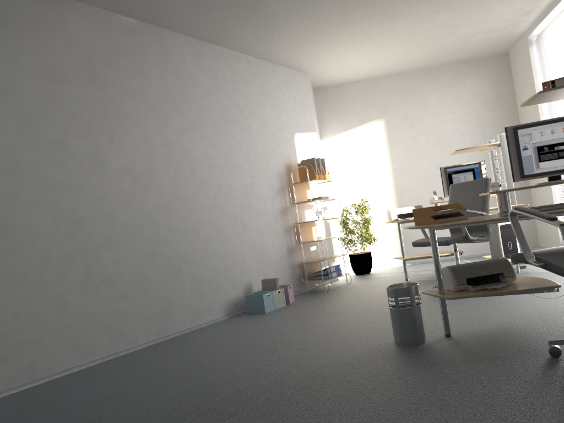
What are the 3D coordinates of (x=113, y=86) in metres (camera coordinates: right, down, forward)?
(-1.49, -1.11, 4.31)

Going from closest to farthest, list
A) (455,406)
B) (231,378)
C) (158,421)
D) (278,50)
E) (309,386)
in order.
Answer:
(455,406), (158,421), (309,386), (231,378), (278,50)

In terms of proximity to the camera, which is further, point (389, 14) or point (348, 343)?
point (389, 14)

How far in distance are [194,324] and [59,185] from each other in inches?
71.3

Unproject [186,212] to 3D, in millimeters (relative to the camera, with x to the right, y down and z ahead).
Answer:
(-941, 8, 4811)

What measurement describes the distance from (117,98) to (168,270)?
63.4 inches

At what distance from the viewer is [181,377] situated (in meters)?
3.11

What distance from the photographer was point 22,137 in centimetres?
361

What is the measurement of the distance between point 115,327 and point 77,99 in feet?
6.24

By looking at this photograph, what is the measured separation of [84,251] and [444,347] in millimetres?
2760

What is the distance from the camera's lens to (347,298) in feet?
17.2

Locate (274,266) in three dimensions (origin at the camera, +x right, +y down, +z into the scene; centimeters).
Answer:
(-9, 65, 583)

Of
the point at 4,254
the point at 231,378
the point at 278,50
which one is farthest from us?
the point at 278,50

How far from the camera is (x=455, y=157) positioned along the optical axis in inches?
295

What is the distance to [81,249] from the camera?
12.7 feet

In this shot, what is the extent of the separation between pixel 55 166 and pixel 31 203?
1.17 ft

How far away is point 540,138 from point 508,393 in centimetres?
182

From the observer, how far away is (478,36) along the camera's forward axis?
6.48 meters

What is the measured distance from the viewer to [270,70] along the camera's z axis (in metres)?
6.32

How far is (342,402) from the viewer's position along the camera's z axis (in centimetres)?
229

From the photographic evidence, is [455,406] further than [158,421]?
No

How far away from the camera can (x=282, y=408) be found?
2.31 metres

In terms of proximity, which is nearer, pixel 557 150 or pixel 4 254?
pixel 557 150
